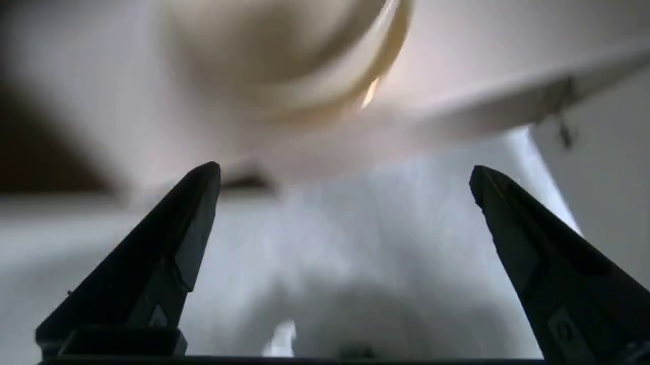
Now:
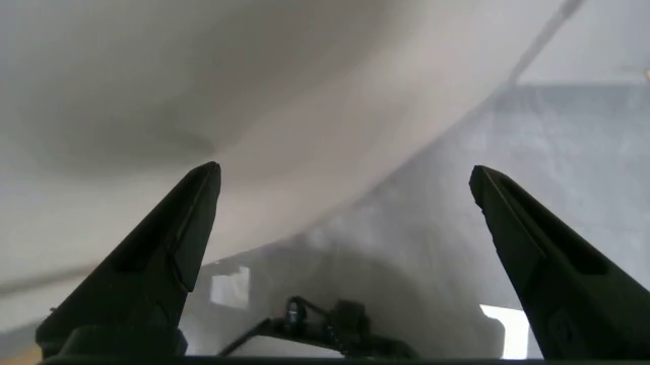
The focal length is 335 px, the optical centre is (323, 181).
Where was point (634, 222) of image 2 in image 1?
out of view
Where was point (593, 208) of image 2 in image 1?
out of view
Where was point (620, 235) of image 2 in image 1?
out of view
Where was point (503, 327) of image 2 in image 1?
out of view
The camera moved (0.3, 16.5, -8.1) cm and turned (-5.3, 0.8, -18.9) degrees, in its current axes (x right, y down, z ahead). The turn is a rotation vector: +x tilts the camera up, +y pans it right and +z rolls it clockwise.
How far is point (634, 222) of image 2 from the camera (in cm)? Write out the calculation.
In image 1: out of view, so can't triangulate
Depth by eye ≈ 59.3 cm
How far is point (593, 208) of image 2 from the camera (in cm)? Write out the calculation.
In image 1: out of view, so can't triangulate
Depth by eye ≈ 61.0 cm
